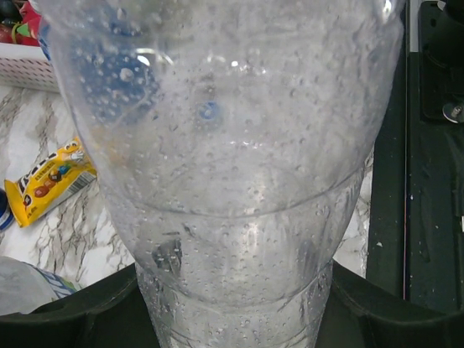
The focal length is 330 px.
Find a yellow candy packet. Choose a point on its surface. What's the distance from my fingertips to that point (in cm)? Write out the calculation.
Where the fingertips would meet: at (239, 246), depth ≈ 14.9 cm
Yellow candy packet: at (65, 171), depth ≈ 34.9 cm
Forward = object depth - fingertip depth = 34.9 - 14.9 = 20.0 cm
Right of the fingertips ≈ -19.5 cm
Down from the fingertips ≈ -5.5 cm
Straight-line distance = sqrt(forward^2 + right^2 + down^2) = sqrt(20.0^2 + (-19.5)^2 + (-5.5)^2) = 28.5 cm
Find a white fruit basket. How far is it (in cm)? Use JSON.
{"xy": [28, 75], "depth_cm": 39.0}
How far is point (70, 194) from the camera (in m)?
0.360
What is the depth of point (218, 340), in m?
0.077
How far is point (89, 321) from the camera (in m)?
0.066
